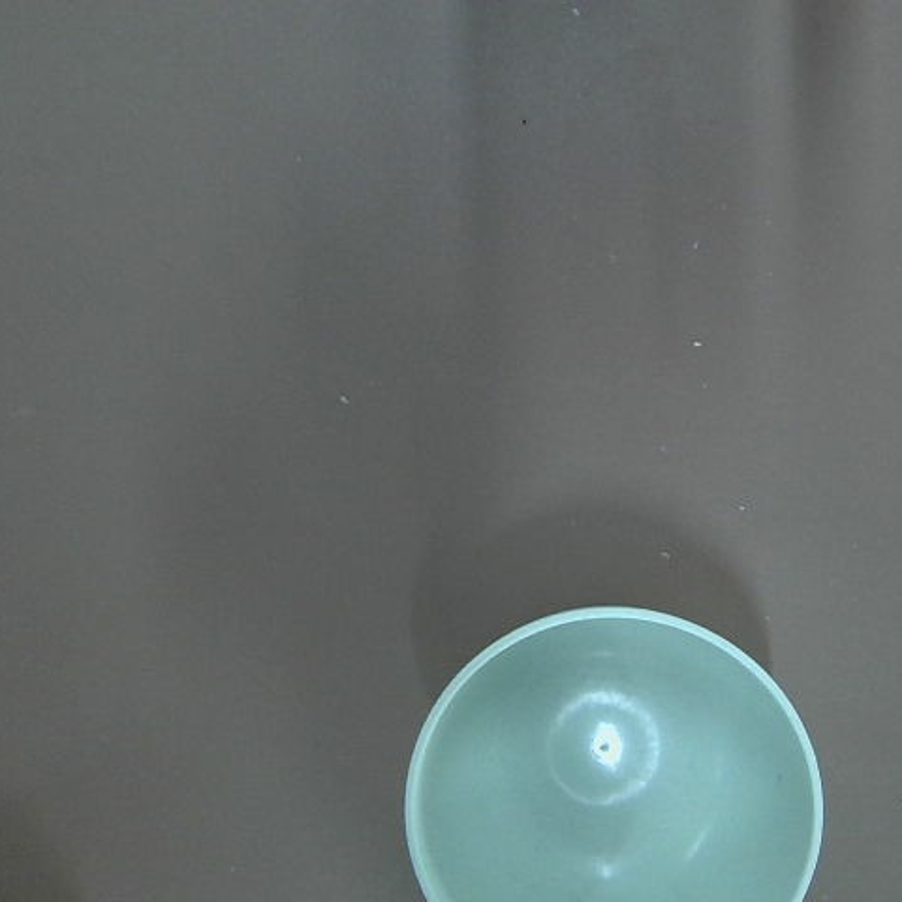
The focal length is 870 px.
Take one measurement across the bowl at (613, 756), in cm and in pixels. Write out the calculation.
Physical span ~ 12.9 cm
Opposite edges: (414, 754), (812, 754)
Span in the image = 812 - 414 = 398 px
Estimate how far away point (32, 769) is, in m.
0.344
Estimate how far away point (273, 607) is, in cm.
33.7
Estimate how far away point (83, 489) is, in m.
0.336
